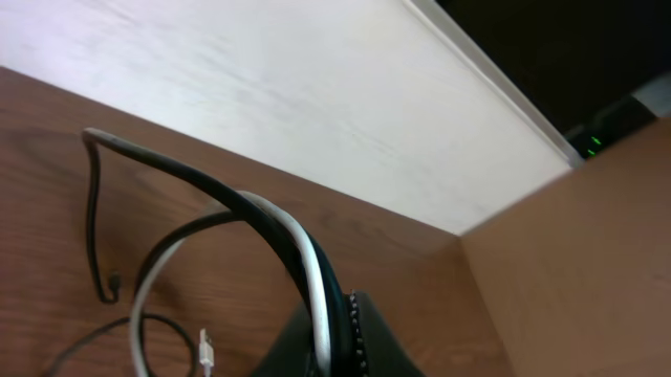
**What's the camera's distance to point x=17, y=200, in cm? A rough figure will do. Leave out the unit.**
35

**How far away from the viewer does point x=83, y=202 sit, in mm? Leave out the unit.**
386

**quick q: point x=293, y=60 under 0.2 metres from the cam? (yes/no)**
no

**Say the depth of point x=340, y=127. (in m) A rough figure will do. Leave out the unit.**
0.59

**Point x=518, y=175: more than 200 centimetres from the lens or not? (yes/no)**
no

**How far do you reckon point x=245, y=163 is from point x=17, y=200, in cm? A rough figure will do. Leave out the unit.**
31

